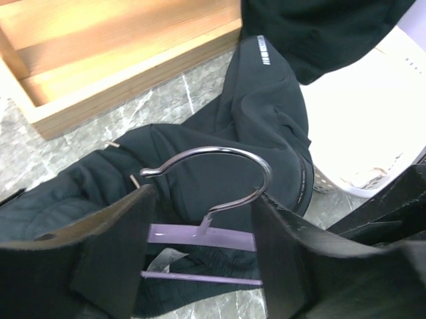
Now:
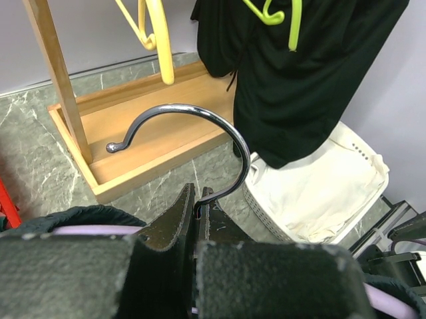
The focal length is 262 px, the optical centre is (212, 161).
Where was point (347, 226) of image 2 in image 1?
[402, 162]
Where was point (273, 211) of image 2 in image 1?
hidden
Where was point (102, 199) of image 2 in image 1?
[47, 130]
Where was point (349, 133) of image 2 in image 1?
[400, 38]
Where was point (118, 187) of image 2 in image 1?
[69, 111]
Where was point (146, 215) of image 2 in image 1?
hidden
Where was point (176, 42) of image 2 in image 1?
out of view
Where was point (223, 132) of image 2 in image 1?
[226, 33]
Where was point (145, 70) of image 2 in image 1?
out of view
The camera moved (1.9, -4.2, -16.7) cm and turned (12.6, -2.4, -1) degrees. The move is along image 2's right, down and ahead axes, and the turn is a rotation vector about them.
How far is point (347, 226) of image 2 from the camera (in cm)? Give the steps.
Match in image 1: (402, 162)
Lens distortion: small
With the camera's turn undone = (402, 162) rotated by (-12.6, 2.4, 1) degrees = (424, 225)
Shift in x = 424 - 347 = 77 px
Pixels from centre = 424 - 212 = 212 px
Depth = (focal length * move right - pixels from centre * move ahead) / shift = (262 * 1.9 - 212 * (-16.7)) / 77 = (497.8 - (-3540.4)) / 77 = 4038.2 / 77 = 52.4 cm
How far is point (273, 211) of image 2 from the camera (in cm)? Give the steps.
Match in image 1: hidden, so can't triangulate
Depth ~ 52.8 cm
